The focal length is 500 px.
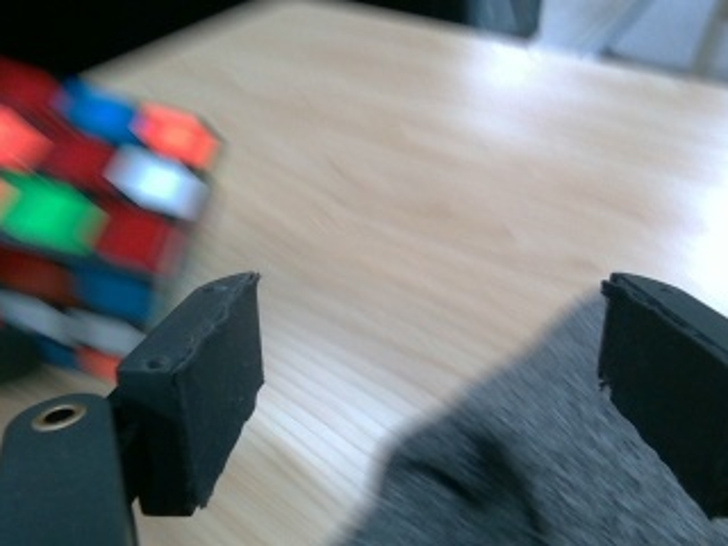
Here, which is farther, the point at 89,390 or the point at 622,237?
the point at 622,237

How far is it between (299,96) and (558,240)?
9.96 inches

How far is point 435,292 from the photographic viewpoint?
25.5cm

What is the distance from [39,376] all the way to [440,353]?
0.625ft

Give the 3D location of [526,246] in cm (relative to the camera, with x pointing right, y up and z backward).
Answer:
(9.1, 1.5, -27.1)

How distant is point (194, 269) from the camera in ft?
0.93

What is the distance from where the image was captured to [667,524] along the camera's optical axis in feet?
0.54

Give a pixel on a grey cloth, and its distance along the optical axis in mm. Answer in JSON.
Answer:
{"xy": [547, 456], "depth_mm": 189}

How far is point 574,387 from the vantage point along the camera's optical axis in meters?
0.21

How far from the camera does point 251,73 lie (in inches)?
17.98

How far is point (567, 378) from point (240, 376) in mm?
169

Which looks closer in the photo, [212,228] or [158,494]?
[158,494]

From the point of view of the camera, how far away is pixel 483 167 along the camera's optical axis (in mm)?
326

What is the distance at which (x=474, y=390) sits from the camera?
214 mm

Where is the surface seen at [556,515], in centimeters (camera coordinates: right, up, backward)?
(6.9, -8.7, -17.3)

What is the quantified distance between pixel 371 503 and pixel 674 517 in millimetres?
108

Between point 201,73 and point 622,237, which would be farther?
point 201,73

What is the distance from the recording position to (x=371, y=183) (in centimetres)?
32.5
